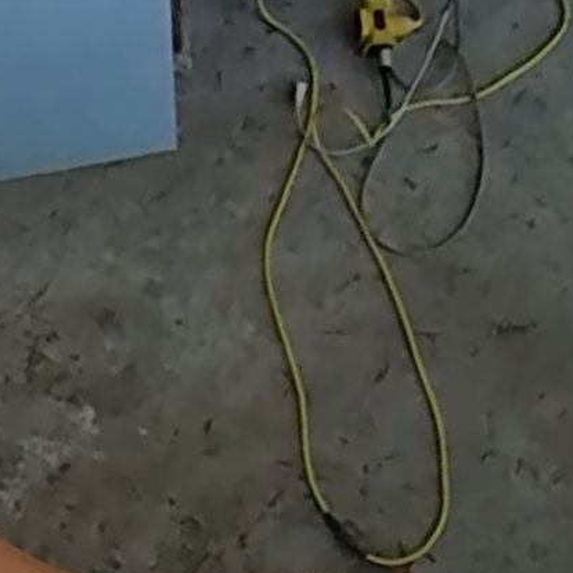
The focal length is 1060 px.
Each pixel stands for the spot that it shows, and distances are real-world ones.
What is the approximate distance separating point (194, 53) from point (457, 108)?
39.3 centimetres

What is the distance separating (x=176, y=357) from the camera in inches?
56.25

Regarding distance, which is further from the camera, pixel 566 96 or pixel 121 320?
pixel 566 96

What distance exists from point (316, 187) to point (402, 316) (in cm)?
21.9

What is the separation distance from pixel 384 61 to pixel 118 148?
42.7 cm

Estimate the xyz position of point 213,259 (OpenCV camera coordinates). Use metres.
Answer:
(-0.103, -0.037, 1.495)

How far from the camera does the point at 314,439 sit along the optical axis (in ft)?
4.629

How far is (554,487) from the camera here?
4.606ft

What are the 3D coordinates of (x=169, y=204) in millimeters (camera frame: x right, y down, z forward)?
(-167, -117, 1511)

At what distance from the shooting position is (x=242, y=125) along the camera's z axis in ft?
5.178

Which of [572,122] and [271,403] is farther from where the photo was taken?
[572,122]

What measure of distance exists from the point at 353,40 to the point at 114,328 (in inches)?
22.43

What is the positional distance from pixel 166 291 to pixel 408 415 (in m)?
0.370

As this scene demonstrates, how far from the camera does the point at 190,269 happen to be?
148.4 centimetres

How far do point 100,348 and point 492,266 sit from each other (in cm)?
55.7

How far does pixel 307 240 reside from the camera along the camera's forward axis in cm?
150.8

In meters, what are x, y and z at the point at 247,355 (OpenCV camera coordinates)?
(-0.054, 0.093, 1.441)

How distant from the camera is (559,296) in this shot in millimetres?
1502

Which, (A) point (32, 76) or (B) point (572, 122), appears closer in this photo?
(A) point (32, 76)

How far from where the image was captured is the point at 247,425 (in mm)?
1408

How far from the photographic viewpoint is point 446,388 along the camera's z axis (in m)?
1.469
